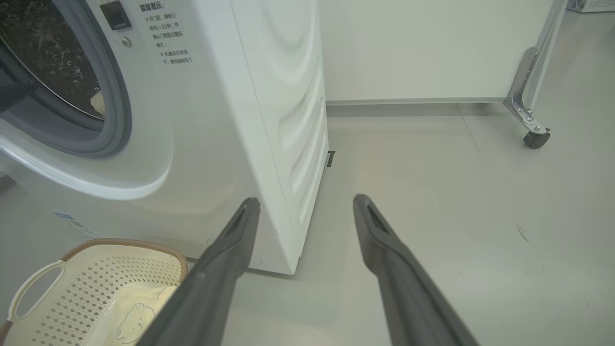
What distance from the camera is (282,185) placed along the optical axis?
361 mm

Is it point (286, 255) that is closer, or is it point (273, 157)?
point (273, 157)

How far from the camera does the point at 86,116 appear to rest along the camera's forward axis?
417mm

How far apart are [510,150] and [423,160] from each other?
0.815 feet

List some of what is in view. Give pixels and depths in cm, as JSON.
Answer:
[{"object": "washing machine", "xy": [216, 120], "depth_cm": 23.3}]

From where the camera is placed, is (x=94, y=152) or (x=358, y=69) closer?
(x=94, y=152)

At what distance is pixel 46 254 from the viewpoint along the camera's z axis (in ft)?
1.979

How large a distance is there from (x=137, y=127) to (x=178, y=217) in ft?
0.542

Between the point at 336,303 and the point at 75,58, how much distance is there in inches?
26.98

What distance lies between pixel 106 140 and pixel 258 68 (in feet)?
0.786

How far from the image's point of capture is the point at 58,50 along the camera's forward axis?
0.421m

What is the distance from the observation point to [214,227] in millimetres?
389

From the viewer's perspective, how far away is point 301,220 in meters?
0.477

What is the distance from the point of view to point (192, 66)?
0.199 metres

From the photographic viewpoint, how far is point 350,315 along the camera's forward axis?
0.418 m

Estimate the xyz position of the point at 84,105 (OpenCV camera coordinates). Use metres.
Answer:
(-0.413, -0.125, 0.426)

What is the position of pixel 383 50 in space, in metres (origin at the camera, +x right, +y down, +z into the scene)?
(0.220, -0.350, 0.676)

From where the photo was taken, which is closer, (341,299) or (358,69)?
(341,299)
